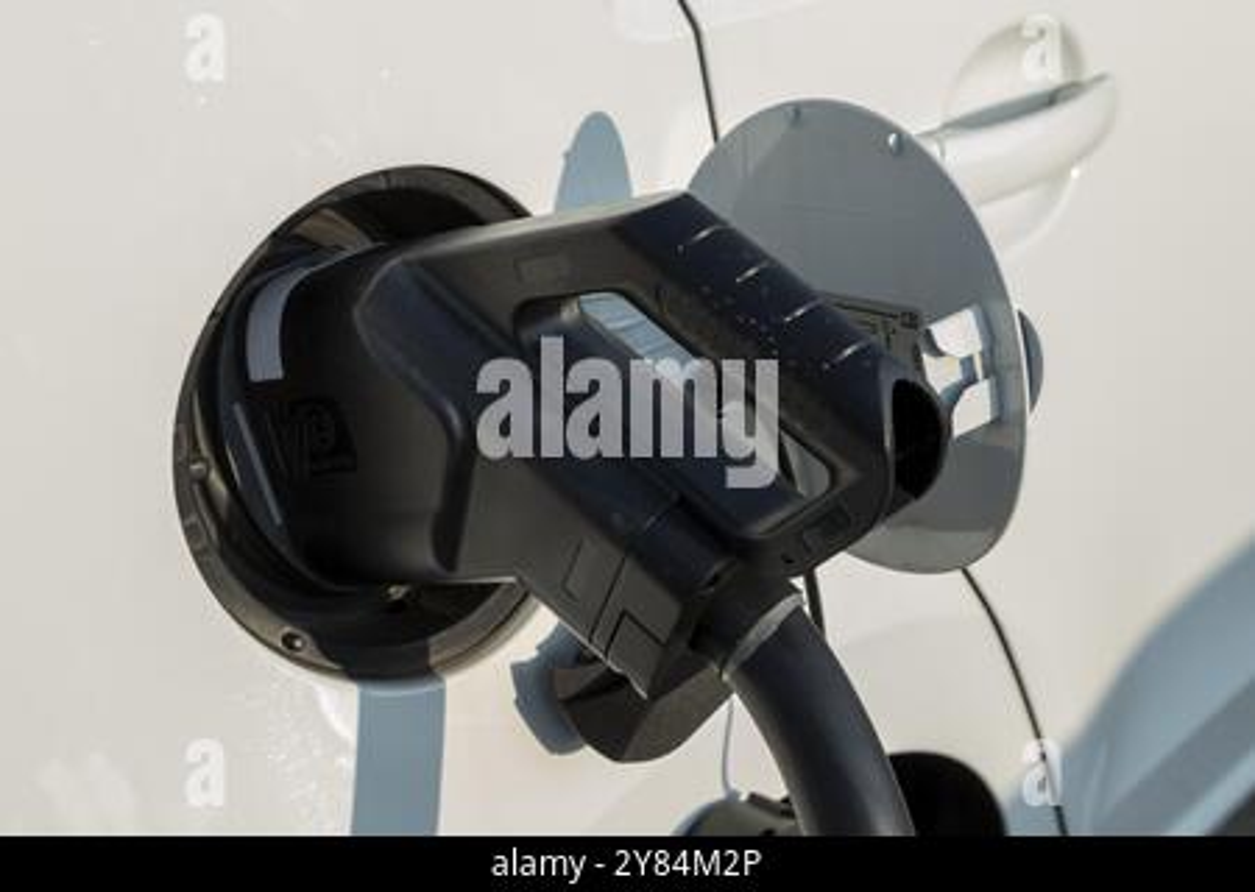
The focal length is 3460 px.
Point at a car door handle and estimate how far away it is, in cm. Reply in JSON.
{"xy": [1024, 137], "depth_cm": 153.1}
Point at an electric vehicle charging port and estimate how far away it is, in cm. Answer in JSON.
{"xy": [241, 497], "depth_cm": 126.7}
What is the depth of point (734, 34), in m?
1.384
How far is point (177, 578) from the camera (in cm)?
121.7
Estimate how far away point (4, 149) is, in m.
1.140
